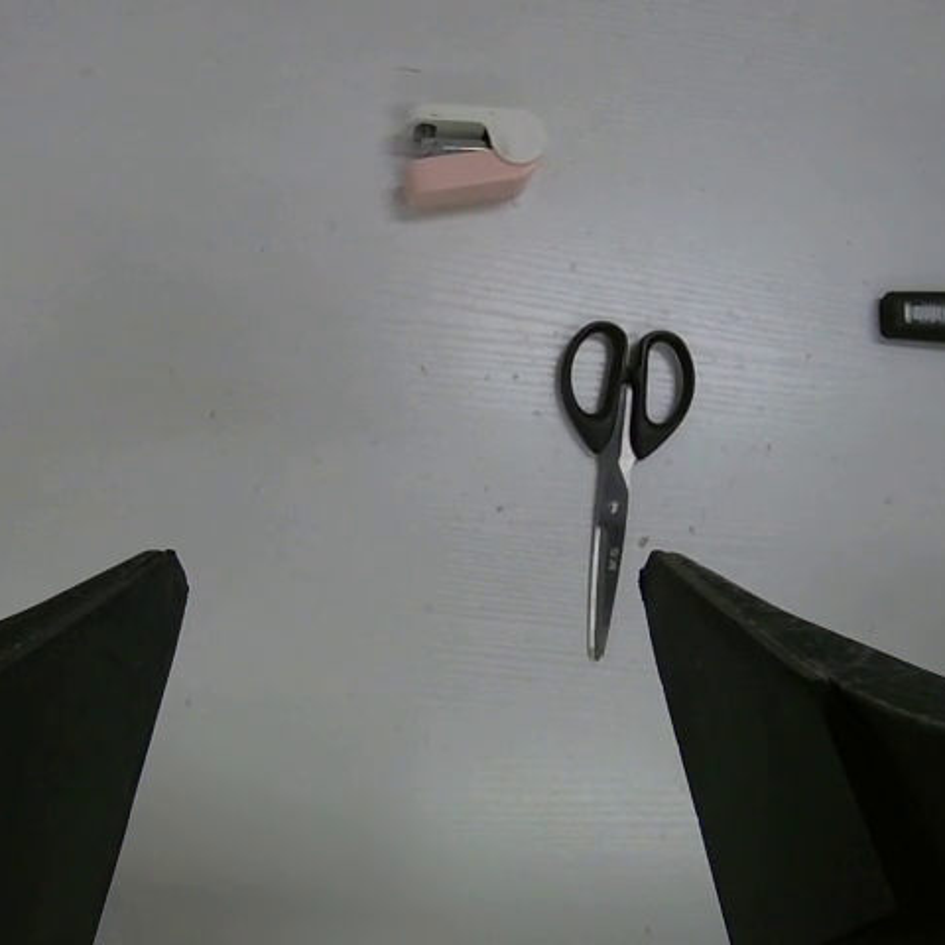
Operator: Starting from the middle of the photo, should the arm slide left or right to avoid the scissors?
Robot: left
Operator: Cropping in from just one edge, from which edge, bottom or top, would the pink-white mini stapler survive longer than the scissors?
Robot: bottom
Operator: Reading the picture downward from its upper edge, which comes last, the scissors or the pink-white mini stapler?
Robot: the scissors
